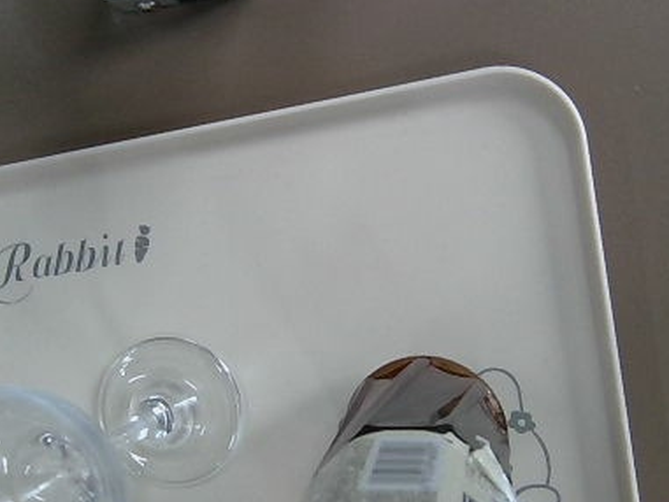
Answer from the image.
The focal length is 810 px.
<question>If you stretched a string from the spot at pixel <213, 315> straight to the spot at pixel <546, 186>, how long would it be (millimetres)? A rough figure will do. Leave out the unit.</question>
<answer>154</answer>
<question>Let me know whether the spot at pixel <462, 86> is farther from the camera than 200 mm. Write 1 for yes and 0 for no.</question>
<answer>1</answer>
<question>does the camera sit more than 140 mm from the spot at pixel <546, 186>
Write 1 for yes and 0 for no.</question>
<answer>1</answer>
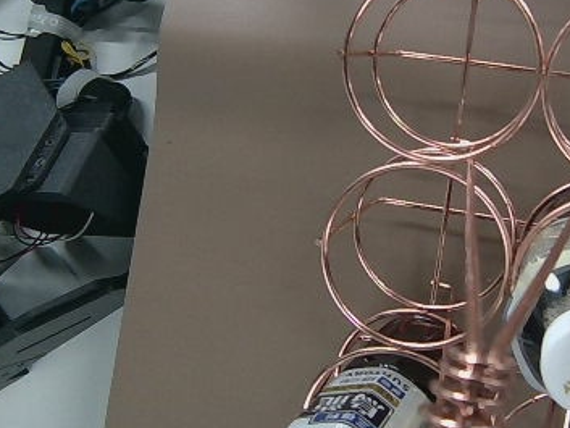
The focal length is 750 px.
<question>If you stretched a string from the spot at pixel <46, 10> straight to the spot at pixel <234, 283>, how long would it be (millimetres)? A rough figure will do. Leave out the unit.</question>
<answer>277</answer>
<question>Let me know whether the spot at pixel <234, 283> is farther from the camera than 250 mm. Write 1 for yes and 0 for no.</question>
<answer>1</answer>
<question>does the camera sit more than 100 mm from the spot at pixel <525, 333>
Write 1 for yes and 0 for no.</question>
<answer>1</answer>
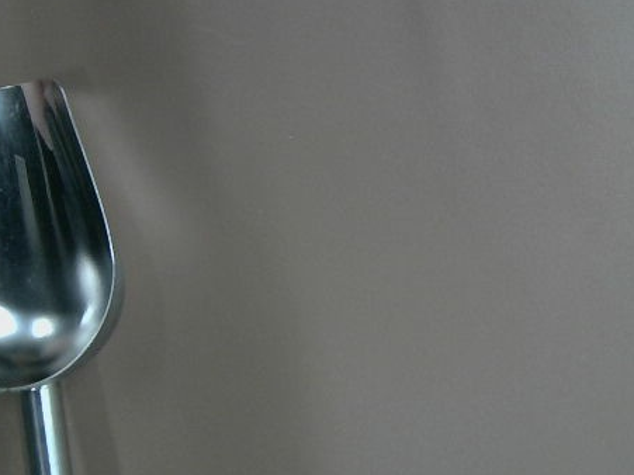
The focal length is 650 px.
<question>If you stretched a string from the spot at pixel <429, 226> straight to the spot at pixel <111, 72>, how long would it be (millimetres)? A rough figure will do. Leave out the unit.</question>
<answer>178</answer>
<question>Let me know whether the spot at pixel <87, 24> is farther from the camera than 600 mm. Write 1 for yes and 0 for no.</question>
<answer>0</answer>
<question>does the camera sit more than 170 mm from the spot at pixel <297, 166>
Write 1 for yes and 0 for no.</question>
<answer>1</answer>
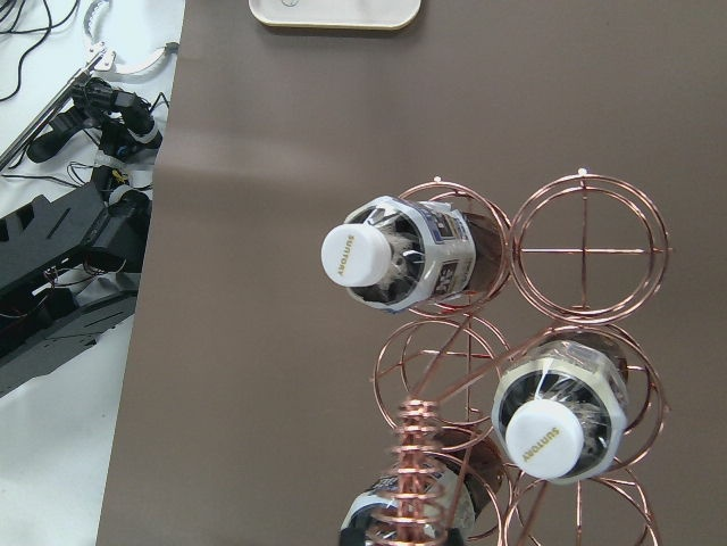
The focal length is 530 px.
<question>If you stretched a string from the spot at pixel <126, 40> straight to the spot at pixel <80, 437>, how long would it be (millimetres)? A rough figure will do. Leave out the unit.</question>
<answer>621</answer>
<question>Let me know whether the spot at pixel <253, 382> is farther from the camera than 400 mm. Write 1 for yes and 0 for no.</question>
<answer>1</answer>
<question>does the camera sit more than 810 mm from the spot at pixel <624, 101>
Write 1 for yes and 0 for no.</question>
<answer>0</answer>
